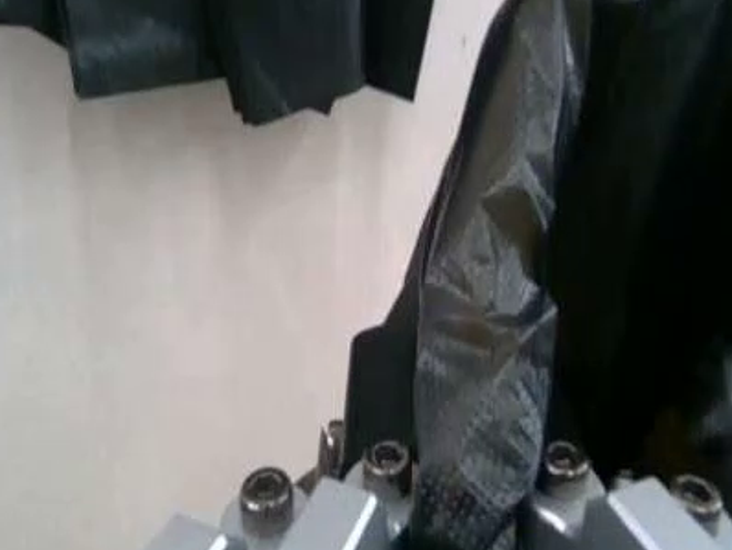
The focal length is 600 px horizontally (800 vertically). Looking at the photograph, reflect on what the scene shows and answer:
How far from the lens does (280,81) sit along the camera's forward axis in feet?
1.28

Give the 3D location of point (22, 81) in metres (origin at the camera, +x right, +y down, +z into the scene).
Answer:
(-0.212, -0.089, 0.378)

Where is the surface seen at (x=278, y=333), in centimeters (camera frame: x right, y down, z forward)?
(-7.5, 3.9, 51.5)

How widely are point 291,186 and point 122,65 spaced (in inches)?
6.06

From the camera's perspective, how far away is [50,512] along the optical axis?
1.573 ft

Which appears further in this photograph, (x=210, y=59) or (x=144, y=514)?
(x=144, y=514)

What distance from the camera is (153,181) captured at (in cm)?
43.2

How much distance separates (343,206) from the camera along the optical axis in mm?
502

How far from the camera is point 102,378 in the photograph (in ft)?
1.51

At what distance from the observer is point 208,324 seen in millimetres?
485

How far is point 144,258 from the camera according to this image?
44.6cm

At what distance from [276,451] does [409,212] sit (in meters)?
0.21

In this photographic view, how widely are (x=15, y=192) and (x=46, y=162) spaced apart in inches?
0.95

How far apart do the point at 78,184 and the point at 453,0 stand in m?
0.29

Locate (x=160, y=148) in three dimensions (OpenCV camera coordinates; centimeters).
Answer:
(-14.4, -6.6, 42.7)

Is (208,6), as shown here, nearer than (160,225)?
Yes

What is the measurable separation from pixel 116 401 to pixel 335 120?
24.0 cm

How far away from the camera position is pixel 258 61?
0.38 m

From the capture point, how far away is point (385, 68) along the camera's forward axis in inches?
17.11

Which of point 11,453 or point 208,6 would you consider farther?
point 11,453

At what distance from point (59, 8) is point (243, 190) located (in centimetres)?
16.1
